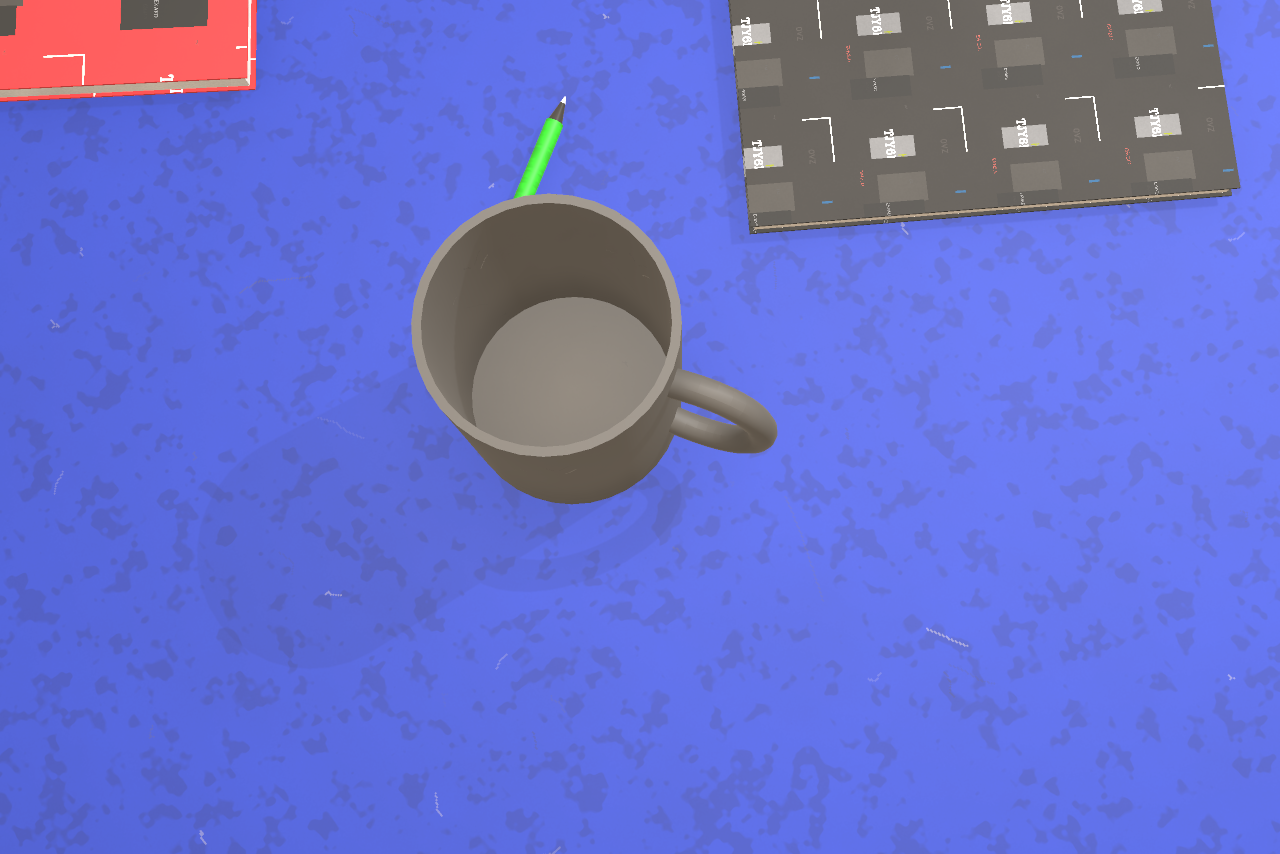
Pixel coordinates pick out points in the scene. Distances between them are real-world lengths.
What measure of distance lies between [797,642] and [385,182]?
0.791ft

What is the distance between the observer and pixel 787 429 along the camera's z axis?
536 millimetres

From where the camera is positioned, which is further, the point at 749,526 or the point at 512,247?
the point at 749,526

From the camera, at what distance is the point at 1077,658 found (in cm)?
51.7

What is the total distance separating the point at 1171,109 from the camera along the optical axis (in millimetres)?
545

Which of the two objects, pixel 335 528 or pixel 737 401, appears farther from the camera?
pixel 335 528

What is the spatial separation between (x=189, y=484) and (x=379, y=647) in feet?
0.32

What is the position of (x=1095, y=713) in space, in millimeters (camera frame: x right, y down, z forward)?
(166, 105, 513)

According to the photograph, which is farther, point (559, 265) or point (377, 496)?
point (377, 496)

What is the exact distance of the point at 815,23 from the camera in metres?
0.56

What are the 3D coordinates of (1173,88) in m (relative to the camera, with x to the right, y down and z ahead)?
(0.207, -0.131, 0.546)

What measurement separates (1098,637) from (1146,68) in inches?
8.70

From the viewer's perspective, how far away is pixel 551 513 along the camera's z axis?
1.747 ft

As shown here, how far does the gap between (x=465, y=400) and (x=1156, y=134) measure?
28.4 centimetres

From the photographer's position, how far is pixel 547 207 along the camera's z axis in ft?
1.45

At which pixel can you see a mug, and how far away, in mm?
[567, 350], 540 mm

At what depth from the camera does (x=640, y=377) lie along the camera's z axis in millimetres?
537

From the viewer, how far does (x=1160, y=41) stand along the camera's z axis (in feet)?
1.80
